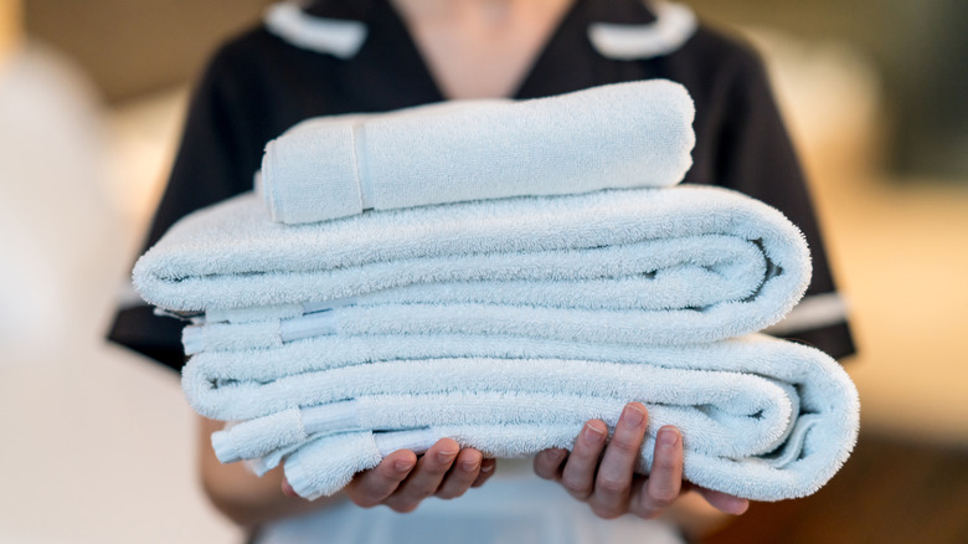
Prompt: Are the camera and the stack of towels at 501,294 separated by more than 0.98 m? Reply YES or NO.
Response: NO

